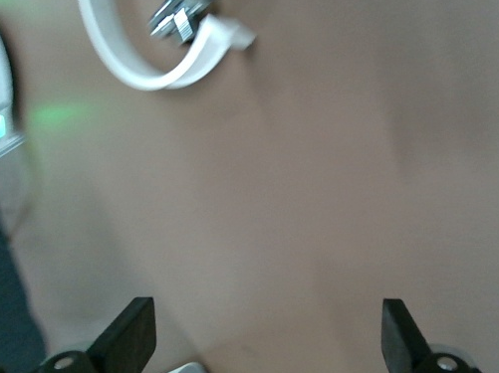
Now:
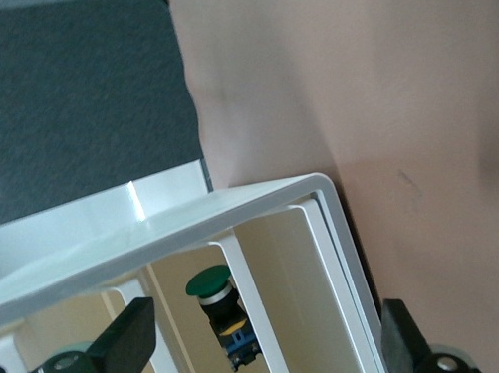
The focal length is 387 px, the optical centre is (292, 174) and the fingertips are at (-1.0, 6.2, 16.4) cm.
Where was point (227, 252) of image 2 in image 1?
out of view
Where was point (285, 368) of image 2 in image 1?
out of view
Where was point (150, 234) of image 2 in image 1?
out of view
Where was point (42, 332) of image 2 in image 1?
out of view
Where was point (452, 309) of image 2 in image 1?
out of view
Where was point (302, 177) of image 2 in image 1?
[177, 370]
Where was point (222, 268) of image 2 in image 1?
out of view
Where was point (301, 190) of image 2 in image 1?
out of view
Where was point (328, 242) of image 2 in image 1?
out of view
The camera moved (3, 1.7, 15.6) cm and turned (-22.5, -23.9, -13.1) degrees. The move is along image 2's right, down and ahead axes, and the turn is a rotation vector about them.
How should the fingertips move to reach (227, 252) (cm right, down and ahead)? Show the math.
Match in image 1: out of view, so can't triangulate
Estimated depth ≈ 26.1 cm
Right of the camera = (x - centre x) * depth / focal length = (227 - 292) * 26.1 / 387 = -4.4 cm
Down from the camera = (y - centre y) * depth / focal length = (252 - 174) * 26.1 / 387 = 5.3 cm
Offset = (right, down, depth) - fingertips = (-4.4, 5.3, 26.1) - (-1.0, 6.2, 16.4) = (-3.4, -0.9, 9.7) cm
If I closed now, would that point be between the fingertips? no
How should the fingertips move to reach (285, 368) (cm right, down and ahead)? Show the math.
Match in image 1: out of view, so can't triangulate
Estimated depth ≈ 27.4 cm
Right of the camera ≈ -0.5 cm
Down from the camera ≈ 13.9 cm
Offset = (right, down, depth) - fingertips = (-0.5, 13.9, 27.4) - (-1.0, 6.2, 16.4) = (0.5, 7.7, 11.0) cm
If I closed now, would that point be between the fingertips? no
